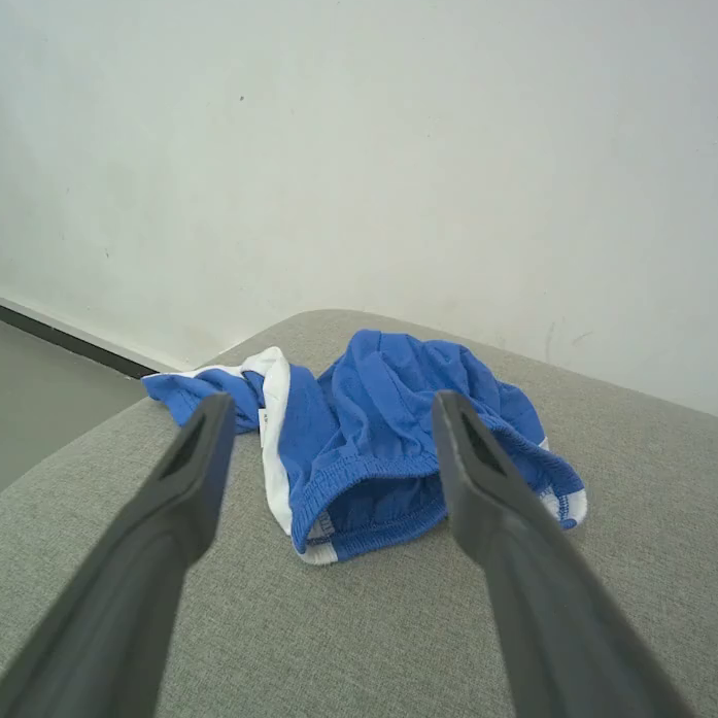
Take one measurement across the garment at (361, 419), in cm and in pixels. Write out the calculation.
Actual size ≈ 13.0 cm
Edges: (350, 340), (381, 548)
Size in pixels = √((381 - 350)² + (548 - 340)²) = 210 px
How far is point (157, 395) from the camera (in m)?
0.398
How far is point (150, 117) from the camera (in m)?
0.863
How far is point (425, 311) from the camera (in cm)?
75.8
